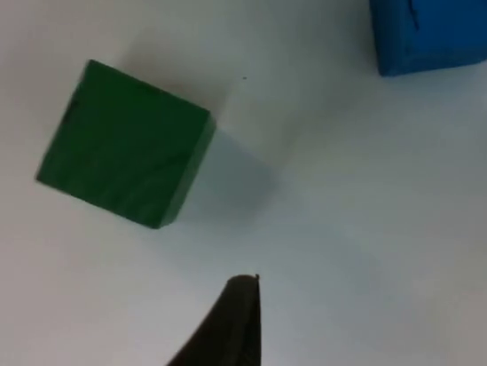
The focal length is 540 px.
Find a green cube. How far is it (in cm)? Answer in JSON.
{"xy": [125, 153], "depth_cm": 20.4}
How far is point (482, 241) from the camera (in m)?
0.263
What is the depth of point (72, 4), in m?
0.252
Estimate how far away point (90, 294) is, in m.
0.247
